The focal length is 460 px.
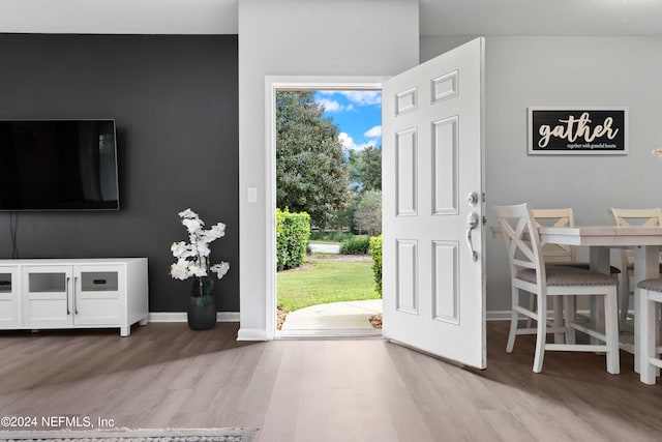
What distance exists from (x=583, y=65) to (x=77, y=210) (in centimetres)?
508

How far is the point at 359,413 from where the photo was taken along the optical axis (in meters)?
2.23

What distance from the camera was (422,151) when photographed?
326 centimetres

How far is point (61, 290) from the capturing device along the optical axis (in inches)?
154

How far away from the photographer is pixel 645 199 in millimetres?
4531

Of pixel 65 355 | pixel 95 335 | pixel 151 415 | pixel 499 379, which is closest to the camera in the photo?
pixel 151 415

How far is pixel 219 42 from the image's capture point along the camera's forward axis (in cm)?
442

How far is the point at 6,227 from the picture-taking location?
439 centimetres

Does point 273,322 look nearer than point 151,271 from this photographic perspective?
Yes

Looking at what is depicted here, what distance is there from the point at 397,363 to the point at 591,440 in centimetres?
129

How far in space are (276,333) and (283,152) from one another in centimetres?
435

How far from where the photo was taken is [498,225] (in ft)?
14.7

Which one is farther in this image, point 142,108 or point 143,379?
point 142,108

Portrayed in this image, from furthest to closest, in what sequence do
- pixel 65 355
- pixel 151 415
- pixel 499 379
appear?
pixel 65 355, pixel 499 379, pixel 151 415

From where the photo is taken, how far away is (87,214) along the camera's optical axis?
14.5ft

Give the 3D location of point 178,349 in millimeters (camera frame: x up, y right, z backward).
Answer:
(-953, -1134, -3438)

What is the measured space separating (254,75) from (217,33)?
0.99m

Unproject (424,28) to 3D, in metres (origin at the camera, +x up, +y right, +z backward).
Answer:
(1.80, 0.87, -4.32)

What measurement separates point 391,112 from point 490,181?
1524 mm

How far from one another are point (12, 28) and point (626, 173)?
5949 mm

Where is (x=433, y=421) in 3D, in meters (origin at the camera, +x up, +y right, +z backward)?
(-0.93, 0.47, -2.13)

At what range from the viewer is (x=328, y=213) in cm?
754

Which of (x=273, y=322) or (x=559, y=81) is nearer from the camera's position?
(x=273, y=322)
